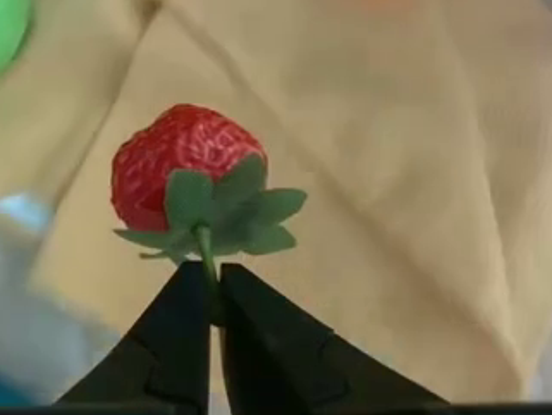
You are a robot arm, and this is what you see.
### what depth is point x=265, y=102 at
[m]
roughly 0.274m

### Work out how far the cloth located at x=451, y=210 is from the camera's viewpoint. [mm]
roughly 276mm

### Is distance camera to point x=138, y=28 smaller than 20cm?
no

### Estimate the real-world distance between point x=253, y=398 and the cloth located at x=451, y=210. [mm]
roughly 211mm

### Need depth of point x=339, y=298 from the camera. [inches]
roughly 11.0in

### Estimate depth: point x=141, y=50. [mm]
roughly 264mm

